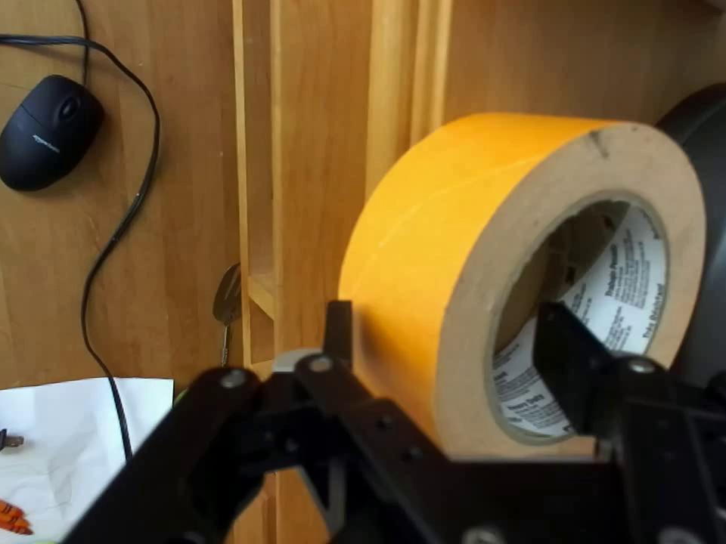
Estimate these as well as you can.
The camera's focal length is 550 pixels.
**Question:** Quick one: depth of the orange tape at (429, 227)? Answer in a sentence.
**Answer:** The z-distance from the camera to the orange tape at (429, 227) is 143 millimetres.

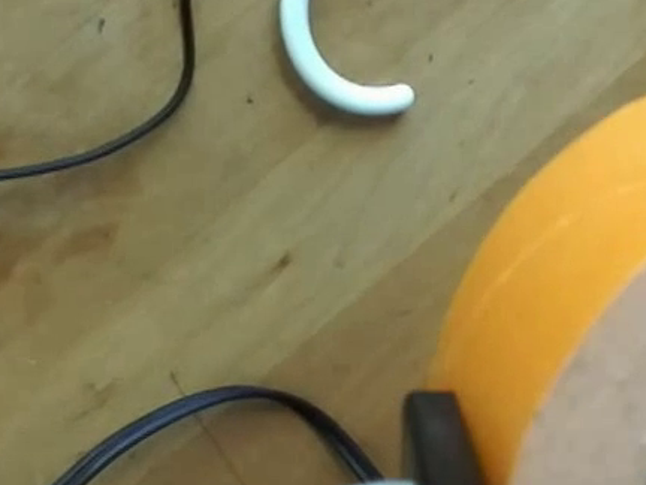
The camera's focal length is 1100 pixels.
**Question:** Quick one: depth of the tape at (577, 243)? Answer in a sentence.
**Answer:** The z-distance from the camera to the tape at (577, 243) is 141 millimetres.

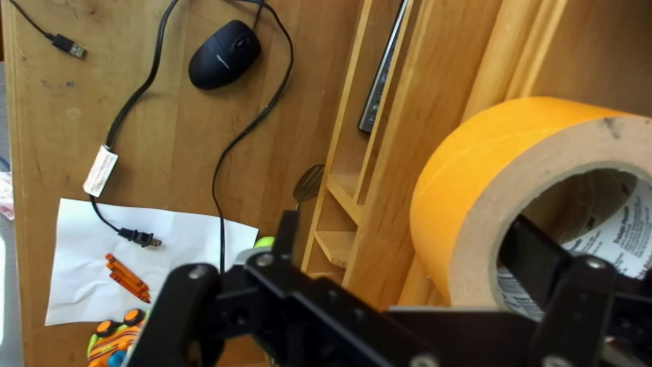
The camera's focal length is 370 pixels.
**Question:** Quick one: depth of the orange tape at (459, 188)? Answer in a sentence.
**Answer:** The z-distance from the camera to the orange tape at (459, 188) is 150 millimetres.

